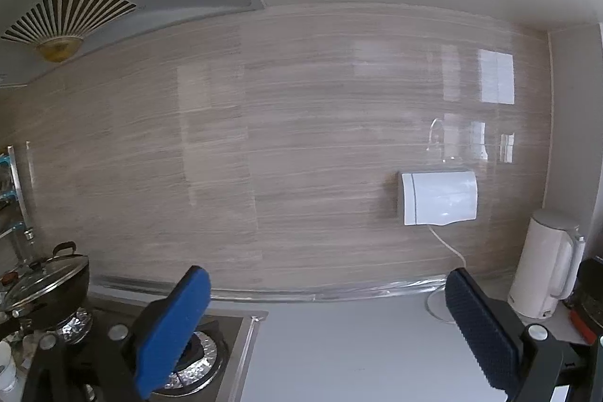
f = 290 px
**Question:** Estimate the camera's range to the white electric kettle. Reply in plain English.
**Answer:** 49 cm from the camera.

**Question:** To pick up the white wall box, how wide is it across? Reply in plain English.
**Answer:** About 12 cm.

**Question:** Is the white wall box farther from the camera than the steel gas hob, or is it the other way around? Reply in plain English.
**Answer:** Farther: the white wall box

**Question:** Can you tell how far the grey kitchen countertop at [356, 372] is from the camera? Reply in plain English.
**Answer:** Looks like 49 cm.

